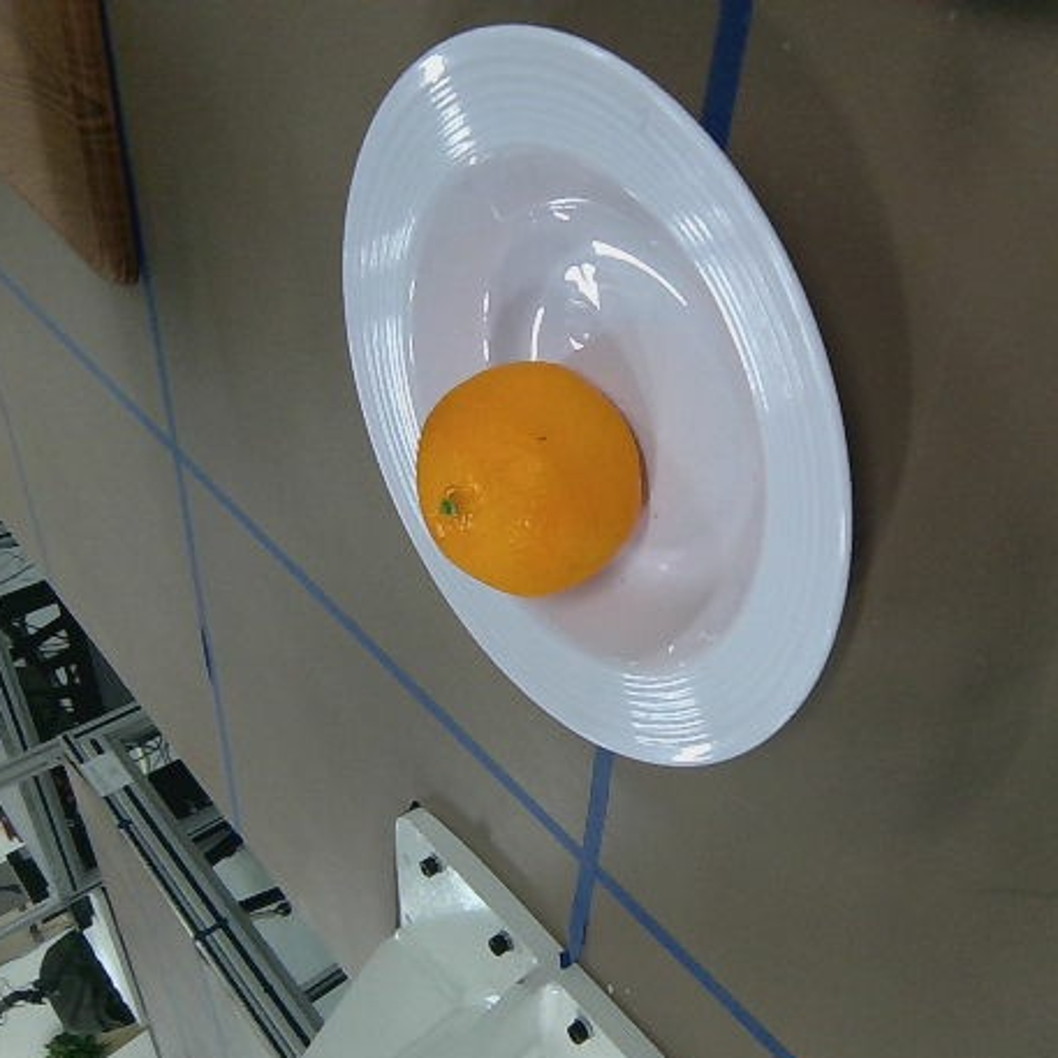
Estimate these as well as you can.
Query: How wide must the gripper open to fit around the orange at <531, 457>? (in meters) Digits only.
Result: 0.071
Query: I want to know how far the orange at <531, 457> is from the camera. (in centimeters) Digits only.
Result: 31.0
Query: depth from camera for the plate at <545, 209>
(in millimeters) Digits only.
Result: 312
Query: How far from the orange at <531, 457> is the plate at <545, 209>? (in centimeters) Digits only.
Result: 7.3
